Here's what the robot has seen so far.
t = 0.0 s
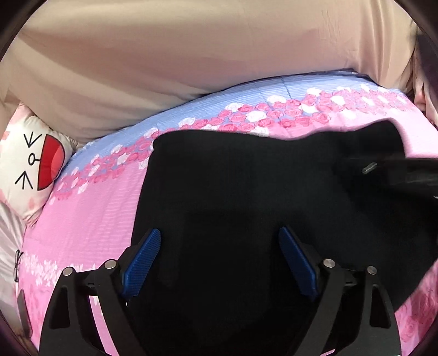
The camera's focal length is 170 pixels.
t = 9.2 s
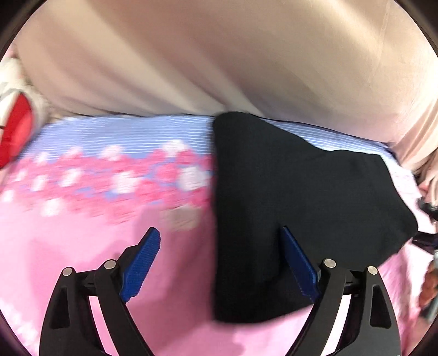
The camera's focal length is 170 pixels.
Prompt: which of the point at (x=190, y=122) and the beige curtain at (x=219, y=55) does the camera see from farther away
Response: point at (x=190, y=122)

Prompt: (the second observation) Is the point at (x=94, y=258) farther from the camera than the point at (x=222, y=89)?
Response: nope

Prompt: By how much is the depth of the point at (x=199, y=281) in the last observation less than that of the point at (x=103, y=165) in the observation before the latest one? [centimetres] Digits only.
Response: 20.4

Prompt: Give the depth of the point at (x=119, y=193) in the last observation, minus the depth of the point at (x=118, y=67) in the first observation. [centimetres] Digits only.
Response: -8.9

